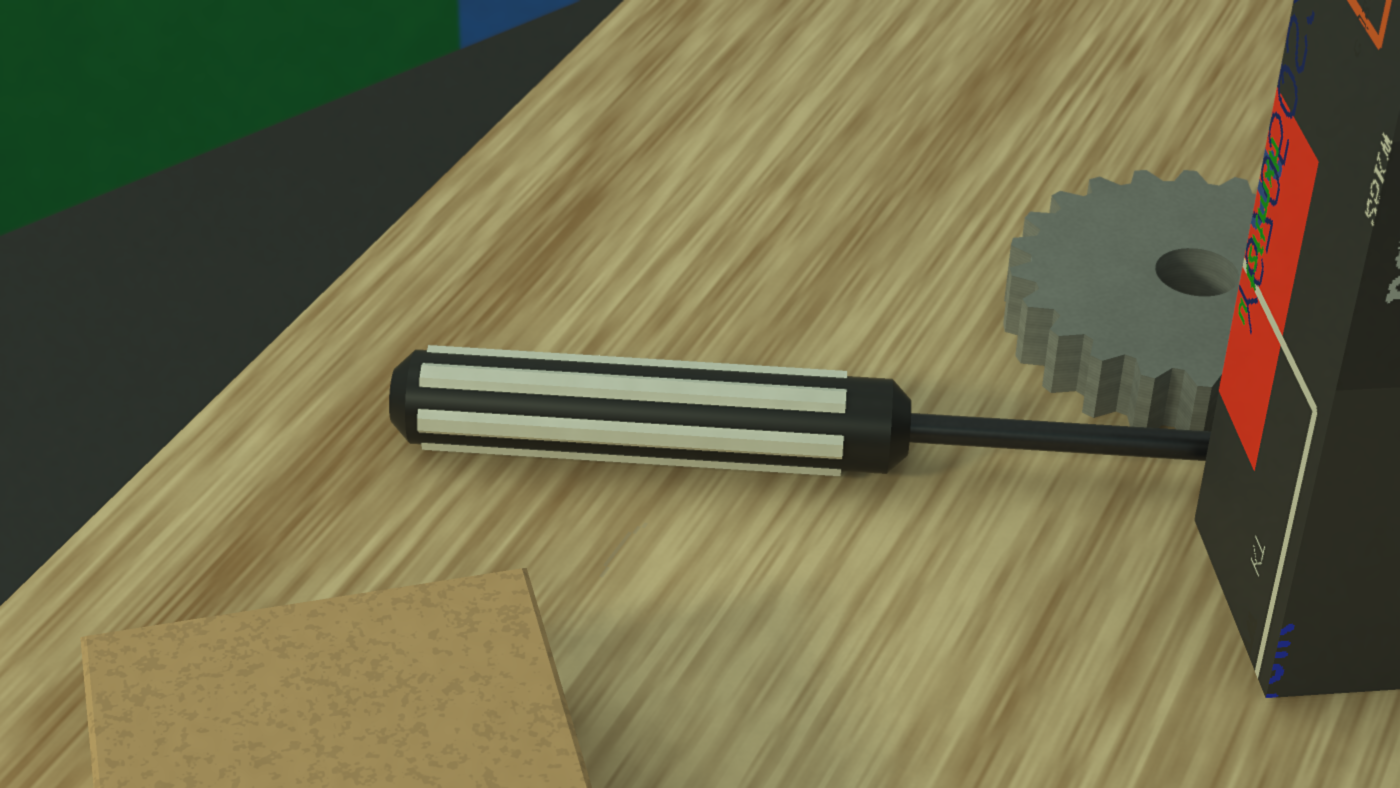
### Distance from pixel (877, 28) to the screwdriver near (709, 415) in centimetres?
Approximately 14.2 centimeters

### Depth ordering question: the screwdriver near (709, 415) in front of pixel (877, 28) relative to the camera? Write 1 for yes and 0 for no.
1

### For this image, is pixel (1319, 664) less than 14 centimeters away from the camera? Write 1 for yes and 0 for no.
0

### I want to know how far pixel (777, 372) is from the camera. (in centimetres)
Approximately 37.7 centimeters

### How far from the camera would you say pixel (1094, 315) is in centimetres?
Approximately 39.6 centimeters

